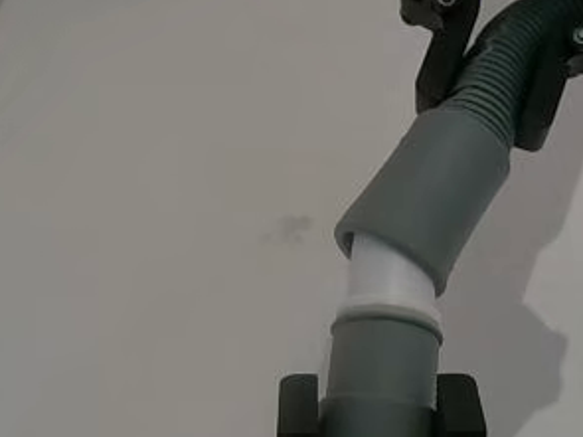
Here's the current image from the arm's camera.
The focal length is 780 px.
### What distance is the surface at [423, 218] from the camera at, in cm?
18.6 centimetres or so.

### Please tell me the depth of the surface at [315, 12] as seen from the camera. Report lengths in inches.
Roughly 20.2 inches.

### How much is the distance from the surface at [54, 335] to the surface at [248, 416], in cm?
Roughly 13.2 centimetres in a straight line.

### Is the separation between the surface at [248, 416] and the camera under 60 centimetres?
Yes

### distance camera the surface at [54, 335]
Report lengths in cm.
It's about 41.2 centimetres away.

